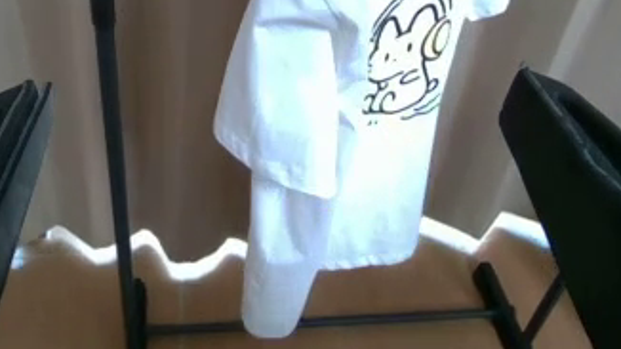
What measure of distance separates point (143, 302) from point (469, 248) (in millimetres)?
755

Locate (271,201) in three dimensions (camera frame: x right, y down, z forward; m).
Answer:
(-0.049, 0.030, 0.736)

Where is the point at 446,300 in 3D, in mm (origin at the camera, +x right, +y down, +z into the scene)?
(285, 268, 1411)

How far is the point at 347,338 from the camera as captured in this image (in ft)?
4.298

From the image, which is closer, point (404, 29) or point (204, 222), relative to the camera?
point (404, 29)

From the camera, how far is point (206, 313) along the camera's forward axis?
129.9cm

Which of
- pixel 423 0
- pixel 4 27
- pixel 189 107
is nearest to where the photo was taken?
pixel 423 0

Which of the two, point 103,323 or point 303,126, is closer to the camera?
point 303,126

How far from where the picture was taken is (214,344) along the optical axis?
125.1 centimetres

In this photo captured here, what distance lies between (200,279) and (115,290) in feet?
0.609

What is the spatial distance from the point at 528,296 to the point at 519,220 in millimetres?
188

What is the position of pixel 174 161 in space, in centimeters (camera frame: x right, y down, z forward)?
(-26.6, -2.6, 117.7)

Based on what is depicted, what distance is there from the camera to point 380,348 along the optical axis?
130.2cm

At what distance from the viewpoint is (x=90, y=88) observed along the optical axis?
3.326 ft

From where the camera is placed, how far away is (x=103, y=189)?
121.6 cm

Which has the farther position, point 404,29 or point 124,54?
point 124,54

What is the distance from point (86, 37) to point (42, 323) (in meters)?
0.634

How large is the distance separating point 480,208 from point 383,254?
495 mm

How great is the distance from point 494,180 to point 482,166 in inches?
1.55

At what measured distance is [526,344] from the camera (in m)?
1.302

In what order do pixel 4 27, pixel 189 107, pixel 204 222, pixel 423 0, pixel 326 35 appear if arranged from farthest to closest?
pixel 204 222, pixel 189 107, pixel 4 27, pixel 423 0, pixel 326 35

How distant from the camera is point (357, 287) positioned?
55.39 inches

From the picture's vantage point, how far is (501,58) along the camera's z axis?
3.893ft
